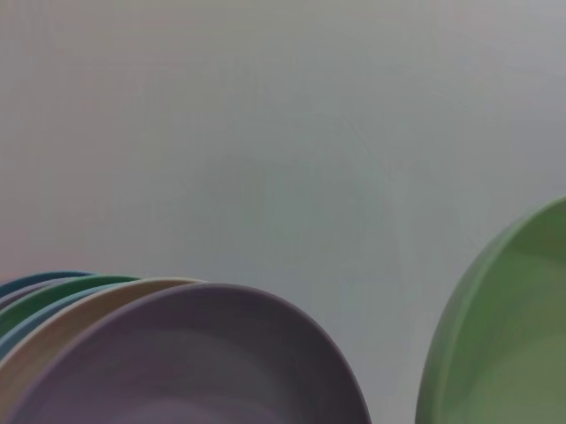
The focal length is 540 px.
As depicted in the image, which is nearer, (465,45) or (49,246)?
(49,246)

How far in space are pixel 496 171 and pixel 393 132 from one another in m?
0.122

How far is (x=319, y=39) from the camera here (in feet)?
1.651

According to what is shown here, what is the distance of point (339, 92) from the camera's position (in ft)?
1.664

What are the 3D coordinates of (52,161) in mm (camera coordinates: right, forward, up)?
(-168, 407, 40)

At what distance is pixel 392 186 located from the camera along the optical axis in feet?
1.699

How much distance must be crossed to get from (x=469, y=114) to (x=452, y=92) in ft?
0.094

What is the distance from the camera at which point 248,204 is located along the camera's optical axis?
46.7 centimetres

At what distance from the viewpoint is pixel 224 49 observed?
0.469 m

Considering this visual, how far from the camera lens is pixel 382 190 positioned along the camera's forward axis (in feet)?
1.687

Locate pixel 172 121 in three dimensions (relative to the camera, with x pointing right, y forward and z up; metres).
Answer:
(-0.086, 0.448, 0.077)

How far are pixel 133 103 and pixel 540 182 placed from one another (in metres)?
0.419

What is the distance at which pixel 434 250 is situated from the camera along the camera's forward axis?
526mm

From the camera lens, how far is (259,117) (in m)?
0.477

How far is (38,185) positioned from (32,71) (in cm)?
8.4

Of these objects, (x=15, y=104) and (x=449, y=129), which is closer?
(x=15, y=104)

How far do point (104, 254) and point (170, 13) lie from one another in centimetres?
20.4

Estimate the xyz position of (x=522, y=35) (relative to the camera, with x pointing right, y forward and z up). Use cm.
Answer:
(26.1, 58.1, 19.1)

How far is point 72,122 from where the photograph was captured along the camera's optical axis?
41.4cm

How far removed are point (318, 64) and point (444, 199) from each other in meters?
0.181
